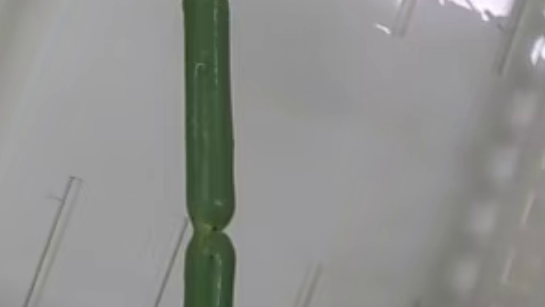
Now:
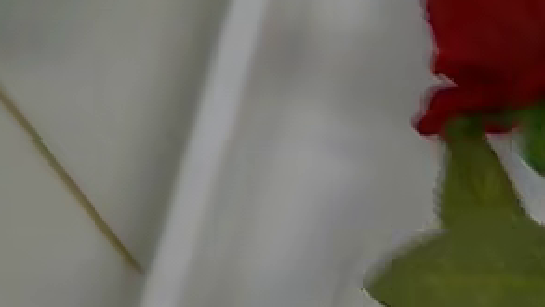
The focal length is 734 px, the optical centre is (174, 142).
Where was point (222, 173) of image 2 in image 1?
out of view
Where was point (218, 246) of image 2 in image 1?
out of view
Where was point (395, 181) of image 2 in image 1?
[105, 126]
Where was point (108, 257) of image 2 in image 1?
out of view
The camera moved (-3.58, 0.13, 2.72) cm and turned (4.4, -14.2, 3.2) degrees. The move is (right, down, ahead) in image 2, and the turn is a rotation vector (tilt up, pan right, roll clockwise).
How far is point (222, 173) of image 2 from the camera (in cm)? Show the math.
Match in image 1: out of view, so can't triangulate
Depth by eye ≈ 26.3 cm
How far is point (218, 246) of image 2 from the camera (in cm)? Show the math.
Match in image 1: out of view, so can't triangulate
Depth by eye ≈ 28.7 cm
